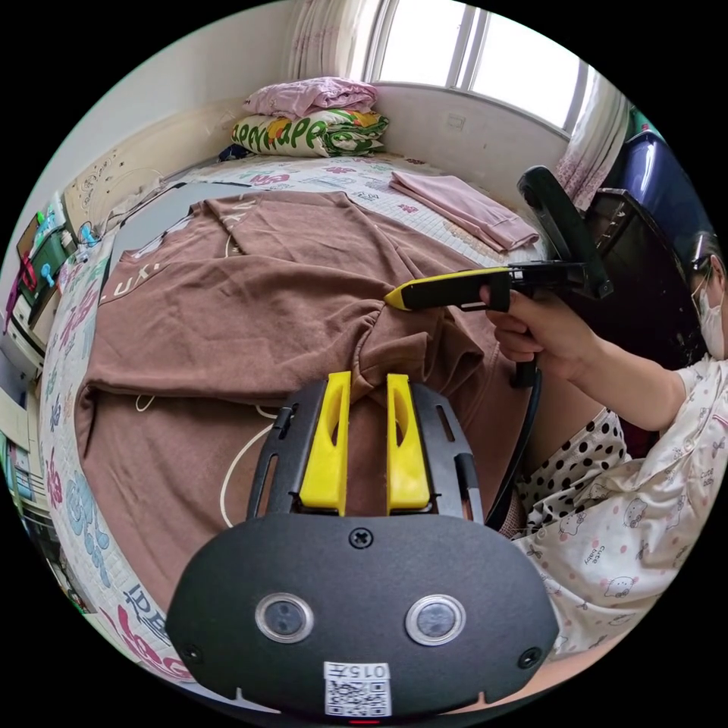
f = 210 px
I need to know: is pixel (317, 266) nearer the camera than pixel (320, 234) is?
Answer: Yes
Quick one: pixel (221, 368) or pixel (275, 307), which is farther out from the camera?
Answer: pixel (275, 307)
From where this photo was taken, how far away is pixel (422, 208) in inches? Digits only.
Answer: 25.2
